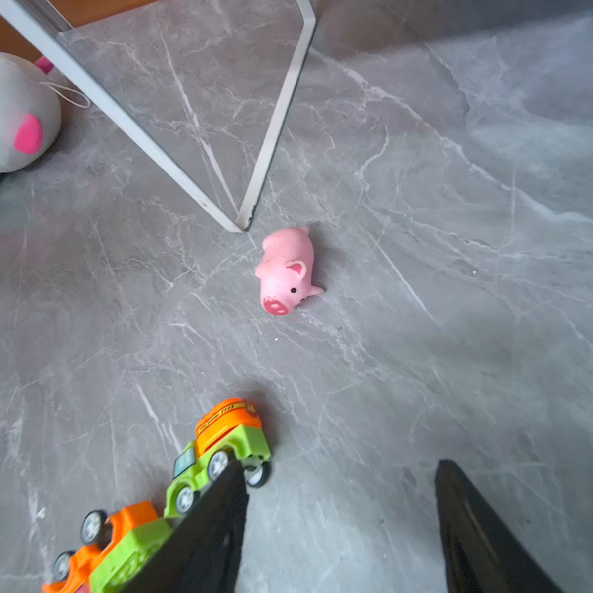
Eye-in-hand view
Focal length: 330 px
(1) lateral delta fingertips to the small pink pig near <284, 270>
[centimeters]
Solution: 3.2 to the left
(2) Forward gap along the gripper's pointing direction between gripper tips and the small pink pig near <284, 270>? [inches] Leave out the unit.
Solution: 3.9
